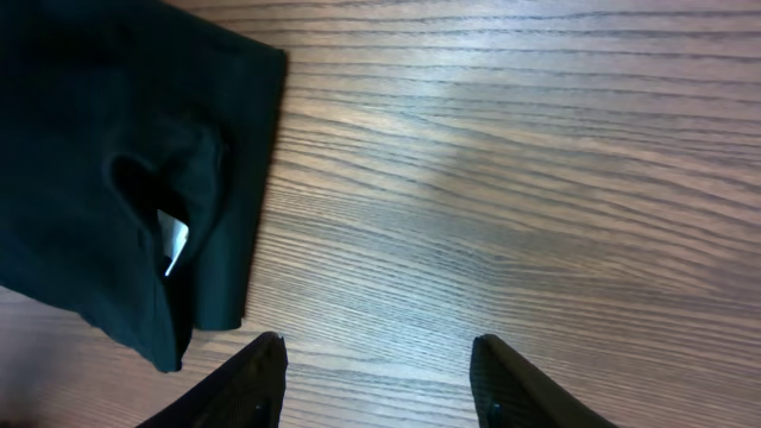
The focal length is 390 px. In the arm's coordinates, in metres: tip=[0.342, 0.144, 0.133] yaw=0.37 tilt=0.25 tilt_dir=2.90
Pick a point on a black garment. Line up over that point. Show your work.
Black garment: pixel (140, 89)
Spot straight below the gripper: (428, 206)
Gap right in the picture ≈ -0.174 m
Gap up in the picture ≈ 0.065 m
Picture right, in the arm's axes = (cos(yaw), sin(yaw)) = (cos(0.37), sin(0.37)) = (0.932, 0.362)
Picture up, in the arm's axes = (-sin(yaw), cos(yaw)) = (-0.362, 0.932)
Move = gap right · picture right + gap up · picture up = -0.174 · (0.932, 0.362) + 0.065 · (-0.362, 0.932) = (-0.186, -0.002) m
Goal = tip + move = (0.342, 0.144) + (-0.186, -0.002) = (0.156, 0.142) m
Distance to move = √((-0.186)² + (-0.002)²) = 0.186 m
Lined up to begin with (within 0.02 m)? 0.186 ≥ 0.02, so no
